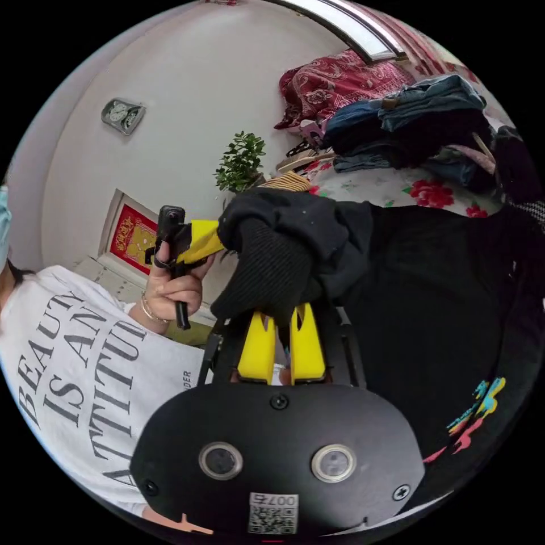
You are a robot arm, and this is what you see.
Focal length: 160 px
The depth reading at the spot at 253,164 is 87 cm.
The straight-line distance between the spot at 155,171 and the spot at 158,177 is 6 cm.
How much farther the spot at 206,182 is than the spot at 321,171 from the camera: 43 cm.
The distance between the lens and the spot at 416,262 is 25 cm.
